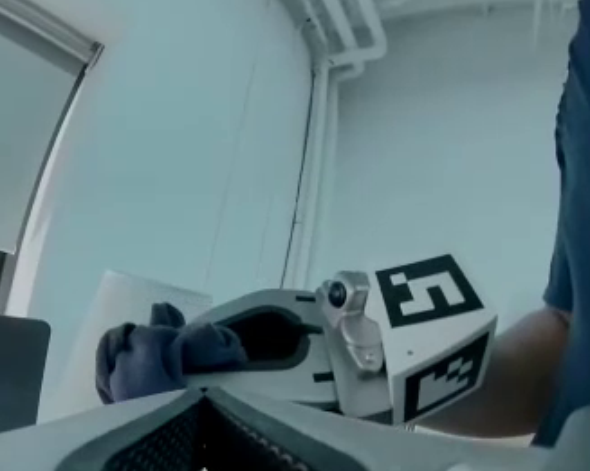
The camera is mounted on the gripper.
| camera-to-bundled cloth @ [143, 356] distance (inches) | 4.4 |
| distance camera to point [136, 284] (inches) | 7.9 |
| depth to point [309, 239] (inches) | 52.5 |
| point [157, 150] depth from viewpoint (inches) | 26.3 |
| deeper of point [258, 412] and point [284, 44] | point [284, 44] |
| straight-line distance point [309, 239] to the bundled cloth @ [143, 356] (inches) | 48.5 |
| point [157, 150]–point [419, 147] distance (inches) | 53.4 |
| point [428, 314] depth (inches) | 5.5 |
